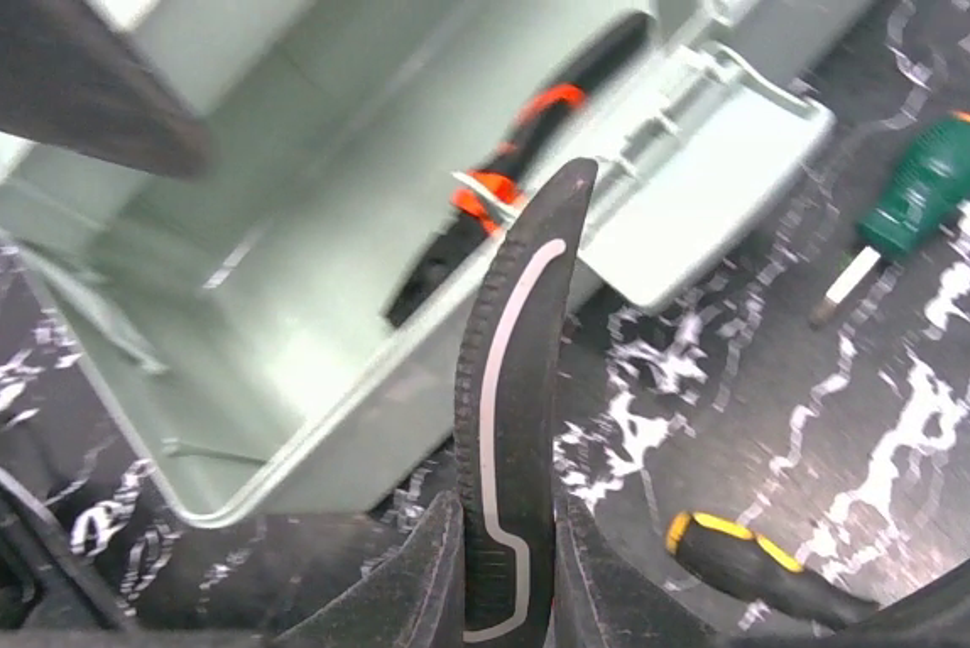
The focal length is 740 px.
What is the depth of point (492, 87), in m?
0.401
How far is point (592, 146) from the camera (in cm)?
25.1
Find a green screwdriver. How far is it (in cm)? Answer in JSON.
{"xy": [945, 164], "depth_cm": 29.0}
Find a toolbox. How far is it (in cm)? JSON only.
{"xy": [218, 278], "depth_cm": 43.1}
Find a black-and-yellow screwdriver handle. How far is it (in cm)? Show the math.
Position in the image: (717, 549)
Edges: (757, 599), (782, 551)
Span in pixels = sqrt((782 - 757)^2 + (599 - 551)^2) = 54 px
Real span: about 2.2 cm
Distance from the camera = focal length * real span / span in pixels = 740 * 2.2 / 54 = 30.1 cm
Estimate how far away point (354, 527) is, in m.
0.370
